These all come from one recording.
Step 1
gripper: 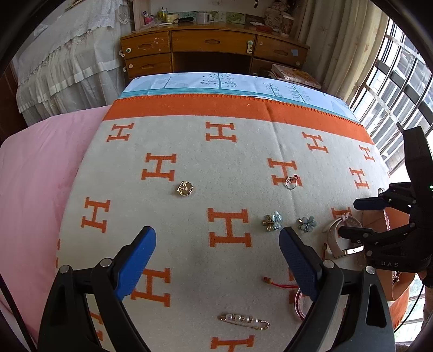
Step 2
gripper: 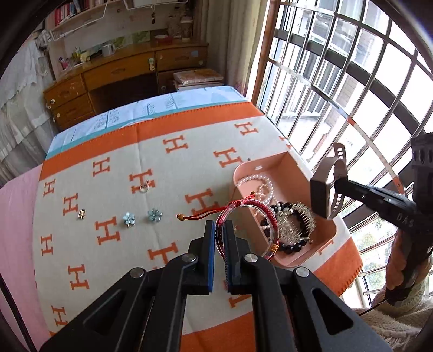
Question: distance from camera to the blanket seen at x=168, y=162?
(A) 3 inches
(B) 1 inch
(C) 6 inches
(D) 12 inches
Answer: (D) 12 inches

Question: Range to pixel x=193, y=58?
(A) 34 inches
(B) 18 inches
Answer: (A) 34 inches

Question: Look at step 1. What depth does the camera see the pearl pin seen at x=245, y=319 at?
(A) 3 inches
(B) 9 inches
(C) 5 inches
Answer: (C) 5 inches

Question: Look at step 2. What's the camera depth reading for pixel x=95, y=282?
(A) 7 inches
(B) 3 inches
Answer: (A) 7 inches

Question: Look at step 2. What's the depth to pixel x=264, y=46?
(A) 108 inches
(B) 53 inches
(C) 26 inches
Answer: (C) 26 inches

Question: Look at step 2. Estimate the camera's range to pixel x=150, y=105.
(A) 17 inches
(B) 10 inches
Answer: (A) 17 inches

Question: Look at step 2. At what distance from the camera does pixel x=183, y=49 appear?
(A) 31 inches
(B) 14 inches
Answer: (A) 31 inches

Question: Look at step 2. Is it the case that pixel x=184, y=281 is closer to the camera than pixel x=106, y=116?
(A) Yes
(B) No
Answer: (A) Yes

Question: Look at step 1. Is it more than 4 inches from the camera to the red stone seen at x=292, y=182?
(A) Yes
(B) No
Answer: (A) Yes

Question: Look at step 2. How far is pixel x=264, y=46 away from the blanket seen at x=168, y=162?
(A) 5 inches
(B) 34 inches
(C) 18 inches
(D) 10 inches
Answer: (B) 34 inches

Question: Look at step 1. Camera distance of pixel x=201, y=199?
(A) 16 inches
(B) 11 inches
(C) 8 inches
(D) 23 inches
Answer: (C) 8 inches

